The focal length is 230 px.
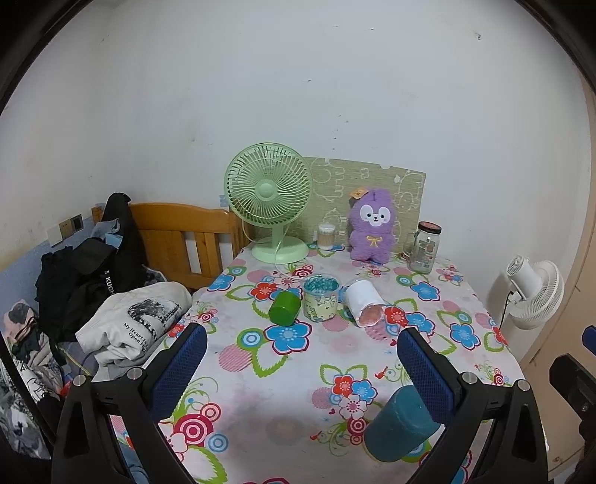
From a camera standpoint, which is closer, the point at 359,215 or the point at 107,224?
the point at 359,215

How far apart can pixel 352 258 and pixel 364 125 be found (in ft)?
1.382

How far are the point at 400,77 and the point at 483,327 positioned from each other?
752 millimetres

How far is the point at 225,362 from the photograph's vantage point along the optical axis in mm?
336

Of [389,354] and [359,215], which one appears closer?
[389,354]

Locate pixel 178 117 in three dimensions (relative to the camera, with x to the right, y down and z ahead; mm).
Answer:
(-459, -538, 650)

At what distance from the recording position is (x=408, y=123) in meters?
0.566

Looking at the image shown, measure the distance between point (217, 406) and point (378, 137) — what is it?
77.0 centimetres

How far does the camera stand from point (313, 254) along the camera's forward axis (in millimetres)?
720

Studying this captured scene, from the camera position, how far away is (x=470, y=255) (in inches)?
27.77

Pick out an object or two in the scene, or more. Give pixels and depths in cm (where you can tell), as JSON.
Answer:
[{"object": "green cup", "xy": [285, 308], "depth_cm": 40.5}, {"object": "cotton-swab jar", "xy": [326, 235], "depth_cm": 72.7}, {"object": "white fan", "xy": [533, 294]}, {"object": "green desk fan", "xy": [269, 203], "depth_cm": 53.5}, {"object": "purple plush toy", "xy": [371, 225], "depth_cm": 63.8}, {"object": "glass jar", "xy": [425, 247]}]

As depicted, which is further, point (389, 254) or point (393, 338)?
point (389, 254)

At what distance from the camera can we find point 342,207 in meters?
0.728

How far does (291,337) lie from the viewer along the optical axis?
0.398 meters

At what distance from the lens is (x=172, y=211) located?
30.87 inches

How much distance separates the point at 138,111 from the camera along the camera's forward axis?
2.101 feet

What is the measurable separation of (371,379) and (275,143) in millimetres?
518

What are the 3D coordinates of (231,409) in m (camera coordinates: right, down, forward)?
(-0.096, 0.208, 0.260)
